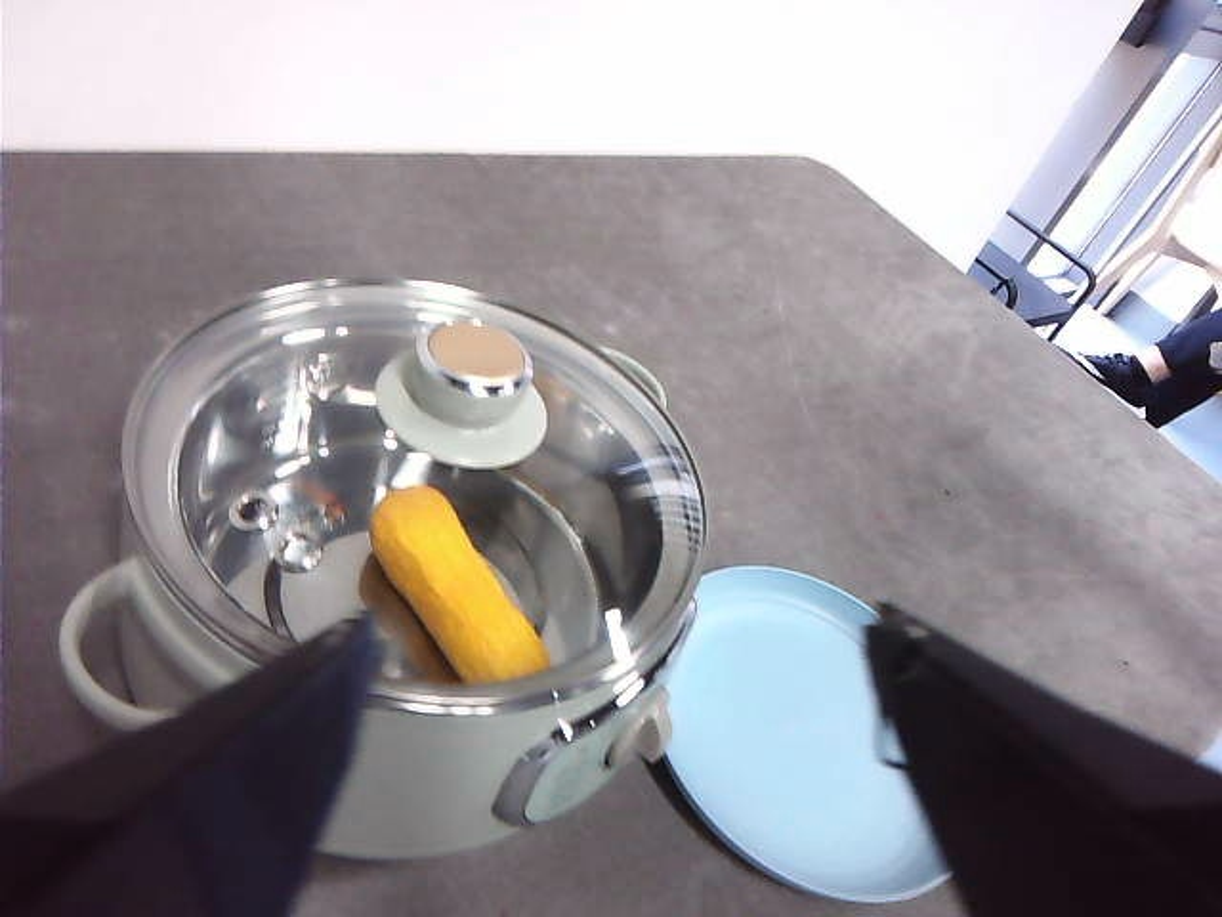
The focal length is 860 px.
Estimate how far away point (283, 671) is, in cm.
10.7
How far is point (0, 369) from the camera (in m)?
0.51
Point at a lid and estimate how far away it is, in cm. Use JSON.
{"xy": [264, 434], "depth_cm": 39.0}
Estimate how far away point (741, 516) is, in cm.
62.0
